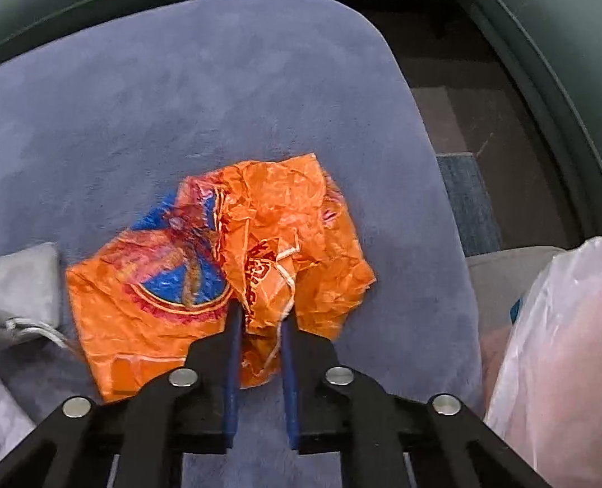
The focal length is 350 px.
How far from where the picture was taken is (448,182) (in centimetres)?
68.3

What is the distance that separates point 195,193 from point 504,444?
142mm

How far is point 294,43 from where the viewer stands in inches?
8.20

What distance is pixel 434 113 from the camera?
0.743 meters

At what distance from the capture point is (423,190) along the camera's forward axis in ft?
0.557

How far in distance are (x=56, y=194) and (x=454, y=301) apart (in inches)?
8.95

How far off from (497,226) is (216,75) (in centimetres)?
65.4

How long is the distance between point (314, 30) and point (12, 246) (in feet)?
0.823

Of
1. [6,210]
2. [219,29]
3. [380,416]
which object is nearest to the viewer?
[380,416]

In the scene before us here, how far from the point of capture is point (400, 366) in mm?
141

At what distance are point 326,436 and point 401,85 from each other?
0.650 feet

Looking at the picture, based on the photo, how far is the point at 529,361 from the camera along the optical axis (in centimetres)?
12.3

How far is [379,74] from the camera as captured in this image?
7.80 inches

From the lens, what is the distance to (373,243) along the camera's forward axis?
16.0 centimetres

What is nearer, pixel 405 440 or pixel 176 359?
pixel 405 440

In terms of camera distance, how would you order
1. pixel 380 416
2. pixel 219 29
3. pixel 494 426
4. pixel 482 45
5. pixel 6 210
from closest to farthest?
pixel 380 416 → pixel 494 426 → pixel 6 210 → pixel 219 29 → pixel 482 45

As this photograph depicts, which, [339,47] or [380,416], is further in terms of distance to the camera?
[339,47]

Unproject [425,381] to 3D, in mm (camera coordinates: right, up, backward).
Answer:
(56, -61, -138)

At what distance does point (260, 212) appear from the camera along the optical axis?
134 mm

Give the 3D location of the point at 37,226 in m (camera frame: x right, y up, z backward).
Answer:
(-0.156, 0.008, -0.165)

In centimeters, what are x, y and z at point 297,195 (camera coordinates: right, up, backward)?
(-0.1, 2.0, -14.1)

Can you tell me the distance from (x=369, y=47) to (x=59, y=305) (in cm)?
25.0
